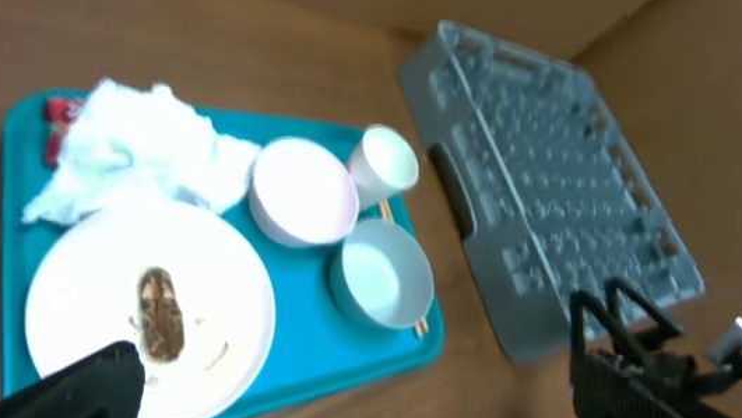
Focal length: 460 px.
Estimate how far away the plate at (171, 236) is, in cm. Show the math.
Physical size: about 18.4 cm
Opposite edges: (51, 249), (256, 374)
Size in the image = sqrt((256 - 51)^2 + (374 - 249)^2) = 240 px
Distance = focal length * physical size / size in the image = 460 * 18.4 / 240 = 35.3 cm
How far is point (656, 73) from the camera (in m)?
0.895
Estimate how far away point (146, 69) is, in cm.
47.5
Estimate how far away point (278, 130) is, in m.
0.527
